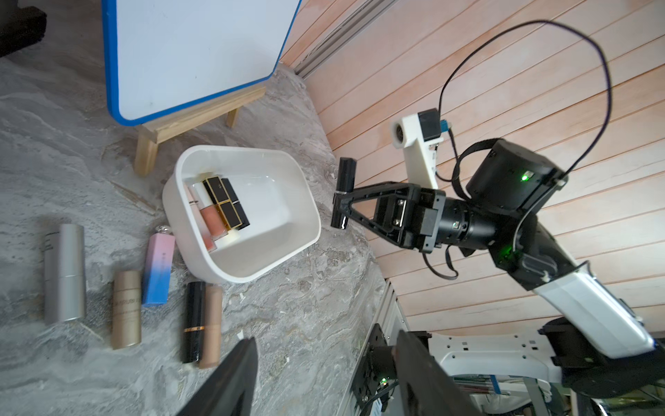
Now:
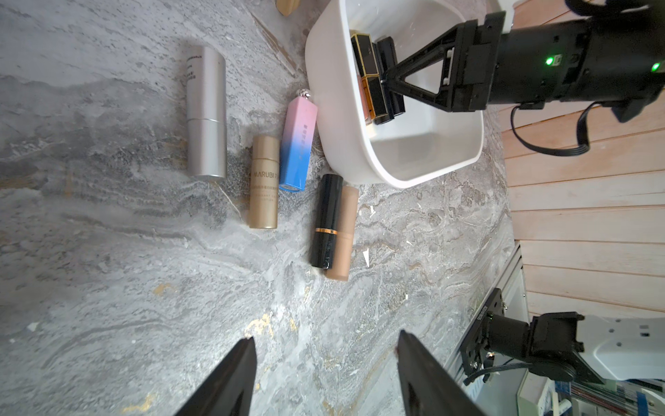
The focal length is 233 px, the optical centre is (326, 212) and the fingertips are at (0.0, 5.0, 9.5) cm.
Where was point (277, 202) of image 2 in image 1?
[140, 320]
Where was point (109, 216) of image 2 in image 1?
out of view
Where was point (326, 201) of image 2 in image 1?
[191, 304]
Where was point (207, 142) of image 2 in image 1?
[64, 294]
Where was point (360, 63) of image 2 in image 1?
[212, 196]
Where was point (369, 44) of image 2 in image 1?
[218, 181]
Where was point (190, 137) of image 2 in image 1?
[47, 293]
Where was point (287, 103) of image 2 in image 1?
[148, 237]
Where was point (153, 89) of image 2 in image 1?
[9, 262]
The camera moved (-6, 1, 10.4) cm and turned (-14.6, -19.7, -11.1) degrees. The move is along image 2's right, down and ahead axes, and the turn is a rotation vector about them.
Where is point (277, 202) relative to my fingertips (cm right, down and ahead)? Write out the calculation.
In image 1: (140, 320)
Lens distortion: small
With the camera's turn undone = (140, 320) rotated by (14.6, 19.7, 11.1) degrees = (245, 220)
Parallax in x = 245 - 277 = -32 px
Pixels from centre = 245 - 326 = -81 px
Depth = (focal length * move right - pixels from centre * move ahead) / parallax = (233 * (-6) - (-81) * 10.4) / (-32) = (-1398 - (-842.4)) / (-32) = -555.6 / (-32) = 17.4 cm
Right of the camera = (x - centre x) * depth / focal length = (277 - 326) * 17.4 / 233 = -3.7 cm
Down from the camera = (y - centre y) * depth / focal length = (202 - 212) * 17.4 / 233 = -0.7 cm
Offset = (right, down, depth) - fingertips = (-3.7, -0.7, 17.4) - (0.0, 5.0, 9.5) = (-3.7, -5.7, 7.9) cm
Between the fingers? no
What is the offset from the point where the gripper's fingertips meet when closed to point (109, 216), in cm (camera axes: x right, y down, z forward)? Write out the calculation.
In image 1: out of view, so can't triangulate
Estimated depth: about 12.7 cm
Right of the camera = (x - centre x) * depth / focal length = (109 - 326) * 12.7 / 233 = -11.8 cm
Down from the camera = (y - centre y) * depth / focal length = (216 - 212) * 12.7 / 233 = 0.2 cm
Offset = (right, down, depth) - fingertips = (-11.8, 0.2, 12.7) - (0.0, 5.0, 9.5) = (-11.8, -4.8, 3.2) cm
Between the fingers? no
